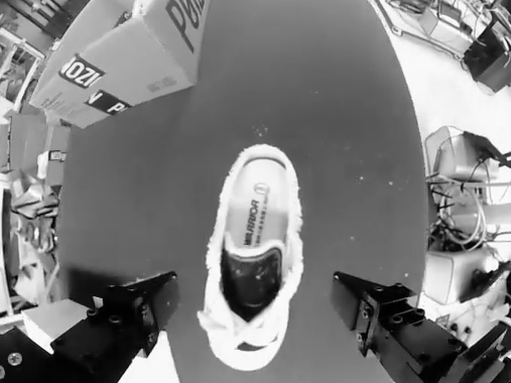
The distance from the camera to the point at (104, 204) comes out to 297 millimetres.
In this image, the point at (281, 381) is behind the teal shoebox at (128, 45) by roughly 40 millimetres.
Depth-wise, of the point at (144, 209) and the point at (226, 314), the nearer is the point at (226, 314).
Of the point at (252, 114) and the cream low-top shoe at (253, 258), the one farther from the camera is the point at (252, 114).
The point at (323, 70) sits 268 millimetres from the camera.
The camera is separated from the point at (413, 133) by 237 millimetres.
